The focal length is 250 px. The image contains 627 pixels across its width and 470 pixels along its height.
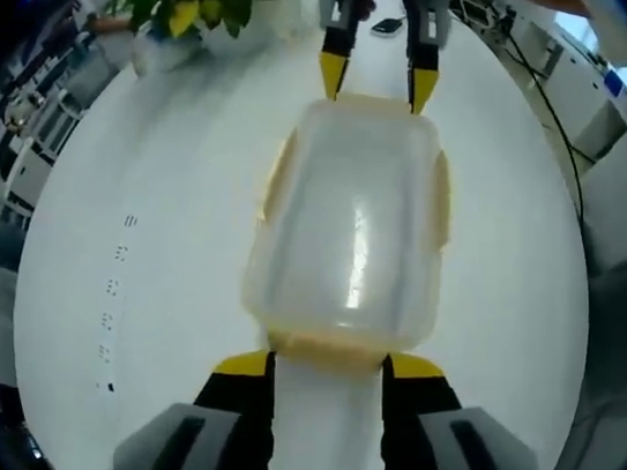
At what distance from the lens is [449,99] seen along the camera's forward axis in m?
0.27

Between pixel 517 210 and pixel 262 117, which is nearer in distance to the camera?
pixel 517 210

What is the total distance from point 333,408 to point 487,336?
150 millimetres

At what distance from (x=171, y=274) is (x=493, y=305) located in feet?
1.03

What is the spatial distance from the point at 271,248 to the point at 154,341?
0.16 metres

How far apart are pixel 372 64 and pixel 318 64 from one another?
87mm

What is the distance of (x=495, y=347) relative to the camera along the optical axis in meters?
0.16

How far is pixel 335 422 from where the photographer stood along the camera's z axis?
155mm

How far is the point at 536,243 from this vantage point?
0.19 m

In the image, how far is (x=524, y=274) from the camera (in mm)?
177

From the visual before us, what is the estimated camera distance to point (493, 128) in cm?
24.6

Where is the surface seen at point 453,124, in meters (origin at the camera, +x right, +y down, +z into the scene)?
(0.176, -0.144, 0.251)

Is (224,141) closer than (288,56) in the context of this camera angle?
Yes

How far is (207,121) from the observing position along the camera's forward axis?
293 mm

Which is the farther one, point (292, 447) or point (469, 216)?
point (469, 216)

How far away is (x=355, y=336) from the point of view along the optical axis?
17.4 cm

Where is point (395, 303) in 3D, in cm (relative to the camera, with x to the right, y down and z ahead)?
(6.4, 5.4, 17.8)

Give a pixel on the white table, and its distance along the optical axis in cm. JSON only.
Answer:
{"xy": [161, 219], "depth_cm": 24.1}
